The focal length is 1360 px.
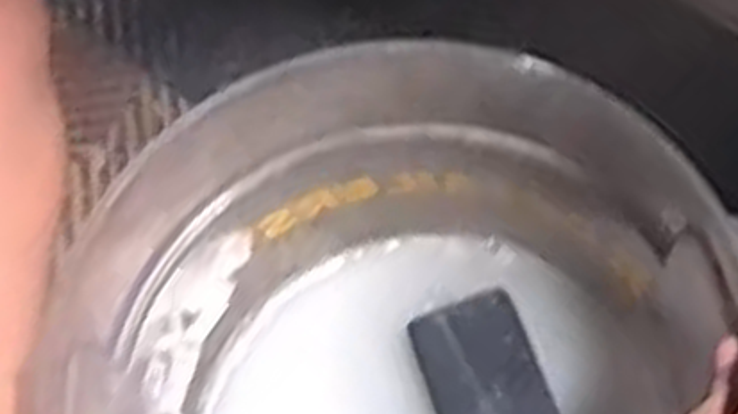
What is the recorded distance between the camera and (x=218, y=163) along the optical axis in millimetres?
672

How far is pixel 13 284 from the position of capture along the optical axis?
0.644 m

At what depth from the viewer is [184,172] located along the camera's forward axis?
0.657 meters

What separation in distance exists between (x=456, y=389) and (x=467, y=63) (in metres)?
0.199

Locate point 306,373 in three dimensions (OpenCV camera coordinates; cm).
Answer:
(-3.4, 9.4, 77.6)

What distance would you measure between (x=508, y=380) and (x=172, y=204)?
21.3cm

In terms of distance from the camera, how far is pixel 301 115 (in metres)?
0.674

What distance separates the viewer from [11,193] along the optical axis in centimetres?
64.8

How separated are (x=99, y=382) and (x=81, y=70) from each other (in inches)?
15.71

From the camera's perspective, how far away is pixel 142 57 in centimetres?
100.3

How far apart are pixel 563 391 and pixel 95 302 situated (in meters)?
0.270

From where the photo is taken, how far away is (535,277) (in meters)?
0.789

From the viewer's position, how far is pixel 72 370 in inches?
24.22

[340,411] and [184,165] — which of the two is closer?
[184,165]

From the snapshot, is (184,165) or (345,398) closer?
(184,165)

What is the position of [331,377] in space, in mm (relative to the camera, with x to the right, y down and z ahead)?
(-20, 95, 772)

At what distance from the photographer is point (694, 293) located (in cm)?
69.0

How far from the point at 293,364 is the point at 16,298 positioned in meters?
0.184

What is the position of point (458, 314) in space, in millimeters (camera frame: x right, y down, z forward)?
(50, 61, 764)

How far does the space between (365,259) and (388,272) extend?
0.016m
